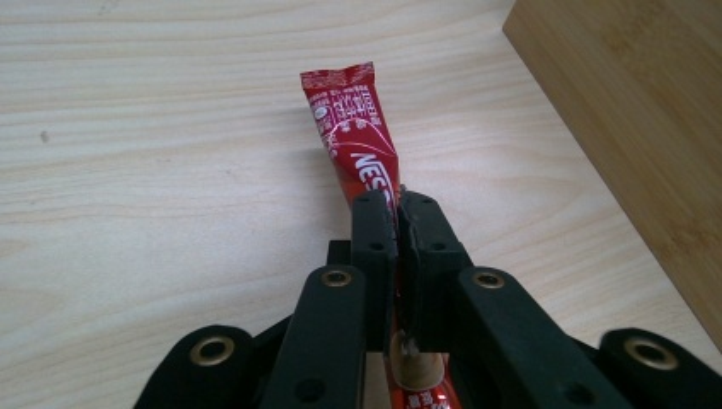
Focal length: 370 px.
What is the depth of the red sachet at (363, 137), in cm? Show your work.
Physical size ≈ 2.0 cm
Edge pixels: (325, 147), (388, 131)
Size in the image = √((388 - 325)² + (147 - 131)²) = 65 px
Depth = focal length · physical size / size in the image = 370 · 2.0 / 65 = 11.4 cm
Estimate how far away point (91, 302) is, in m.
0.113
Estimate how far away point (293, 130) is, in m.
0.155
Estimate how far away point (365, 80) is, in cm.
12.5
